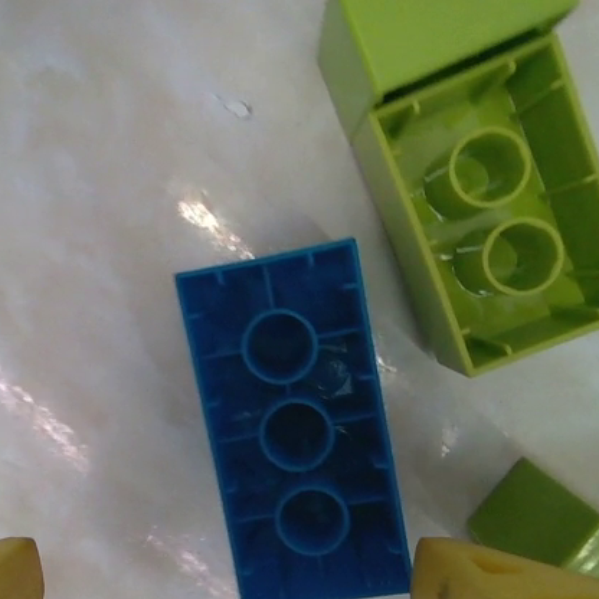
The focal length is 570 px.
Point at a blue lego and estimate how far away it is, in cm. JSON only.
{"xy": [275, 324], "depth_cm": 10.4}
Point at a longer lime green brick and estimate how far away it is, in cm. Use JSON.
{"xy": [532, 519], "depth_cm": 10.5}
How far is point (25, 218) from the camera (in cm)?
12.4
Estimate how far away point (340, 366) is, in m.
0.104
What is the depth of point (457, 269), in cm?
10.9
